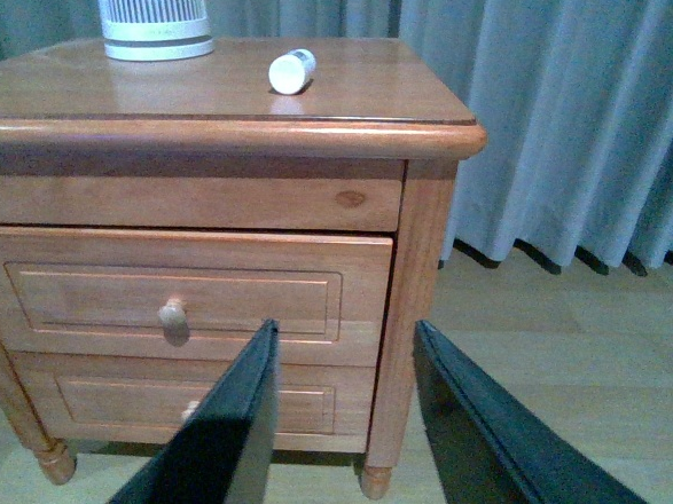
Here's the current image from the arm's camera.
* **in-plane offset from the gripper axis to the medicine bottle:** left 19 mm and up 3 mm
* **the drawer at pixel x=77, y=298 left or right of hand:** left
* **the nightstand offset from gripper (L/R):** right 94 mm
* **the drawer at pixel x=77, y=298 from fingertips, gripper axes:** left 217 mm, down 187 mm and forward 252 mm
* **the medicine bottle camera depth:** 358 mm
